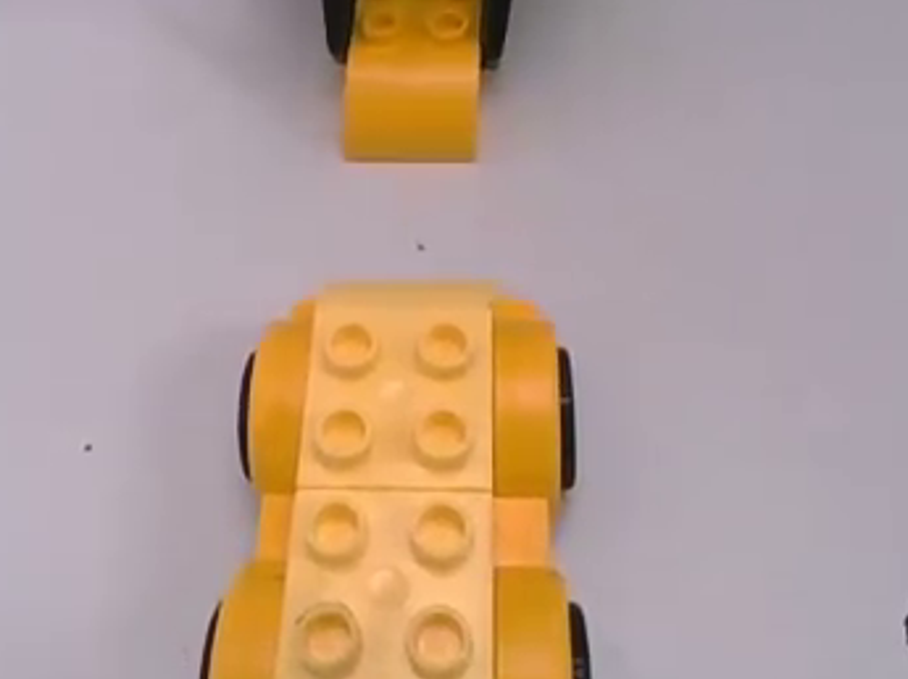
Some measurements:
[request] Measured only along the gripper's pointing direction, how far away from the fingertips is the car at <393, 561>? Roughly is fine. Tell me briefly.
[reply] The gripper's remaining advance to be level with the car at <393, 561> is 2 inches.
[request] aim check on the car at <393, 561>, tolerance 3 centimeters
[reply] no
